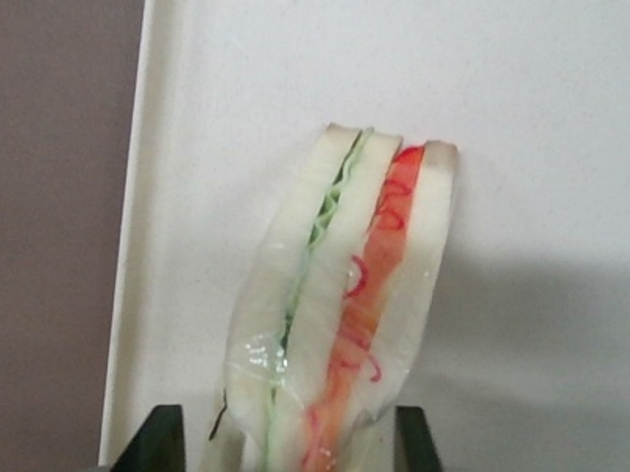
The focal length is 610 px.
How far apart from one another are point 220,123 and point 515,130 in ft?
0.339

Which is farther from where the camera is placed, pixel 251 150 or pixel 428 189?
pixel 251 150

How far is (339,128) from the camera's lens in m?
0.212

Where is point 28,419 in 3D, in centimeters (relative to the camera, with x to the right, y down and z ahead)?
(-11.5, 7.4, 24.7)

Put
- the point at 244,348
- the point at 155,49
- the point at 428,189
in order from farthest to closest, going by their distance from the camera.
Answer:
the point at 155,49 > the point at 428,189 > the point at 244,348

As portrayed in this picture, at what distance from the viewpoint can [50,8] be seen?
0.223 m

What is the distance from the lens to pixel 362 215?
0.600ft

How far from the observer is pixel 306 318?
16.0 centimetres

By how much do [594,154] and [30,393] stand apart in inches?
9.16

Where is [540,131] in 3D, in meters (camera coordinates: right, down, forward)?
(0.078, -0.036, 0.205)

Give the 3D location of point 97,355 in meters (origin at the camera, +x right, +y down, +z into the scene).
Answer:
(-0.085, 0.047, 0.239)

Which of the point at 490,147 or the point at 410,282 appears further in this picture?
the point at 490,147

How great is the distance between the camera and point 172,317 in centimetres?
22.9

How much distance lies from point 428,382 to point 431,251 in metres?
0.065

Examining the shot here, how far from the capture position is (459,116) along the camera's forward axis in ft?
0.681

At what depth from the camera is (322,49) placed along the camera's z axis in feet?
0.689

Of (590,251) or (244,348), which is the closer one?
(244,348)

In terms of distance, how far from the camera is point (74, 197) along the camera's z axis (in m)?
0.231

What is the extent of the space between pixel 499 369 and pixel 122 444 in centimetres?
14.8

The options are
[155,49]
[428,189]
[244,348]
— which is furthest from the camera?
[155,49]

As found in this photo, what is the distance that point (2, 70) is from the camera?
22.8 cm

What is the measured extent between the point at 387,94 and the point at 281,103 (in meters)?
0.037

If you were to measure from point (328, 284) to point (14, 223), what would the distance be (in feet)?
0.456
